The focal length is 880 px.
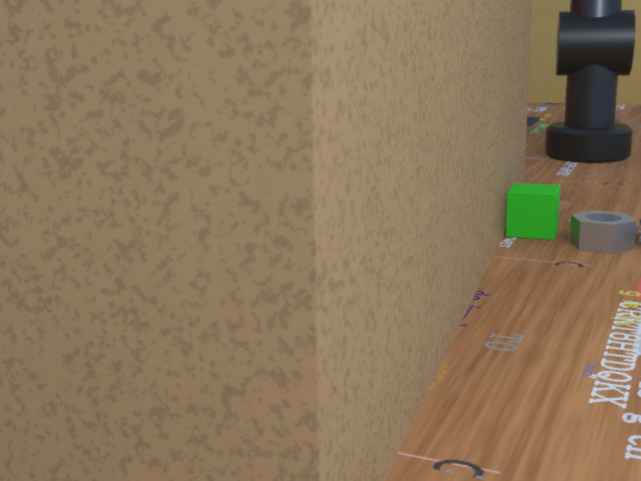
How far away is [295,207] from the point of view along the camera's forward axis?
22.3 cm

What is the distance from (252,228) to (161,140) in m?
0.03

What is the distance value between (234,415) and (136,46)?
0.339 feet

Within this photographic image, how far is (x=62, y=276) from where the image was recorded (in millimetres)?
251

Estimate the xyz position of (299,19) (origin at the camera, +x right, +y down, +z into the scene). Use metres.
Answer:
(-0.005, -0.053, 0.211)

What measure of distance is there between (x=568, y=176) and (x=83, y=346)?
0.70 m

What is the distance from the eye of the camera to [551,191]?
63.8 centimetres

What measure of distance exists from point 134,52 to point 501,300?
13.31 inches

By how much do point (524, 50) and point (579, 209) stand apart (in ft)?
0.46

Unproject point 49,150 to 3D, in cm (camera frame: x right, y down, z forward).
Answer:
(-7.5, -2.5, 24.2)

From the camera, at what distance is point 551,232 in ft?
2.09

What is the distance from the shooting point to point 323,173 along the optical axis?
0.745 ft

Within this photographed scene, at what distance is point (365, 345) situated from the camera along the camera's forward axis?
0.28 meters

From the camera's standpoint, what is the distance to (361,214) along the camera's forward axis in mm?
266

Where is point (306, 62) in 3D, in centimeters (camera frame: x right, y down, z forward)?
(-0.3, -4.3, 21.3)

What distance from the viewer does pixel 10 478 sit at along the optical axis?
10.90 inches

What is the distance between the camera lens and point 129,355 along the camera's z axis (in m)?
0.25

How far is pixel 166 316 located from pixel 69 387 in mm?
43
